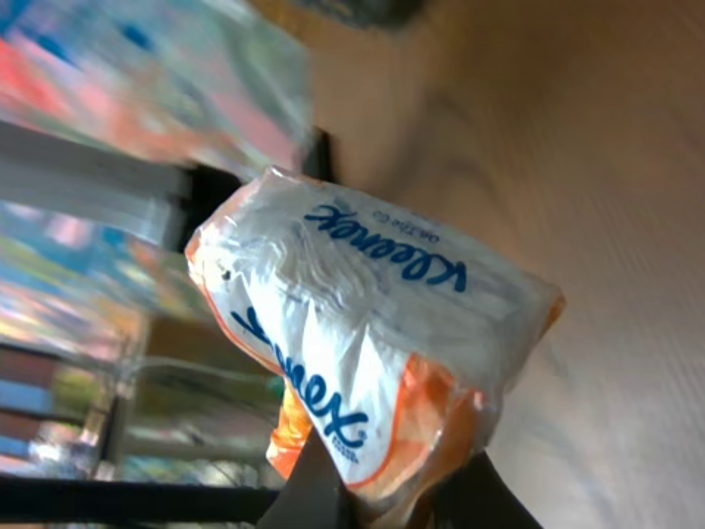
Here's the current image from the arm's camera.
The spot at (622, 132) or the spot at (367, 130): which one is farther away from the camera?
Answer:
The spot at (367, 130).
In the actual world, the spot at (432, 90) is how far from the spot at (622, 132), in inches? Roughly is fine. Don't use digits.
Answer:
Nine inches.
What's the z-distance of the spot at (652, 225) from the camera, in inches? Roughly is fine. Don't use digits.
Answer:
Nine inches.
